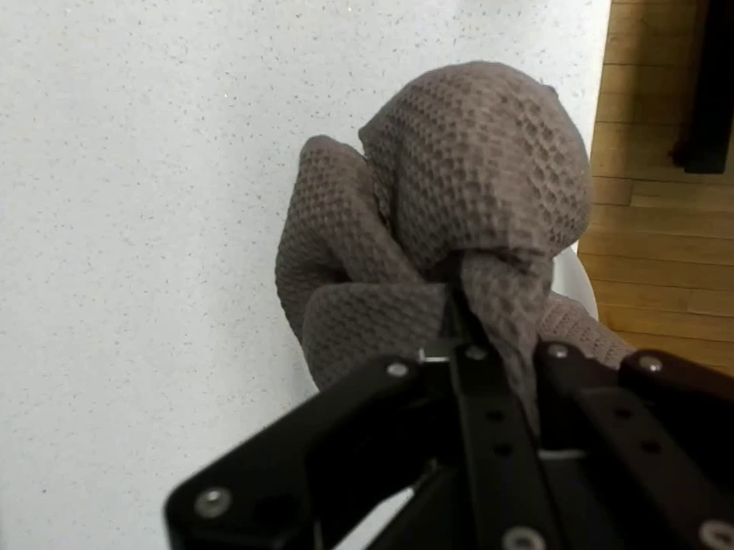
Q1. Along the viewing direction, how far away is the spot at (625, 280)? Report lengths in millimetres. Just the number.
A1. 1211

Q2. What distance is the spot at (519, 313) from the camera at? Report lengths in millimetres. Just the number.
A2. 133

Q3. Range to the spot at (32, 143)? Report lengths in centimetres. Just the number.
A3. 48.9

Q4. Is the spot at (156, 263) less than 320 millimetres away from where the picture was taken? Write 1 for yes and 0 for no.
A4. 0

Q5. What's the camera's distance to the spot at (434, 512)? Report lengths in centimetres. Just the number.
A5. 8.5

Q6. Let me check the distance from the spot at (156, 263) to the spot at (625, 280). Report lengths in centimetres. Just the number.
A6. 103.4

